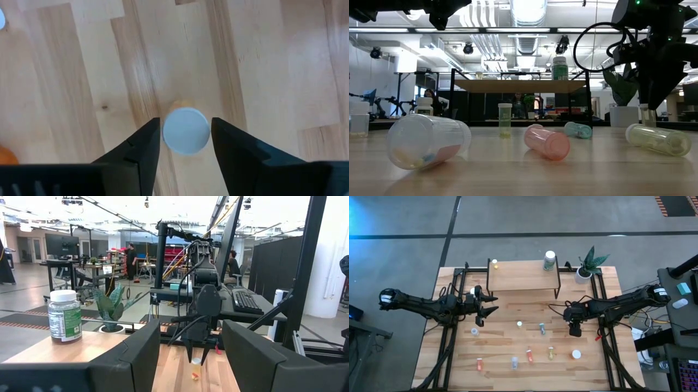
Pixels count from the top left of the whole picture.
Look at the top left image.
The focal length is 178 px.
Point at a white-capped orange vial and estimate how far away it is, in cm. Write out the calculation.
Pixel: (186, 129)
Endpoints: (167, 114), (203, 146)
Size in the image = √((203 - 167)² + (146 - 114)²) = 48 px
Physical size ≈ 2.7 cm
Distance = focal length × physical size / size in the image = 178 × 2.7 / 48 = 10.0 cm
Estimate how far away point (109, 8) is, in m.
0.150
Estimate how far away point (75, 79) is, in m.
0.155
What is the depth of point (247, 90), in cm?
15.6
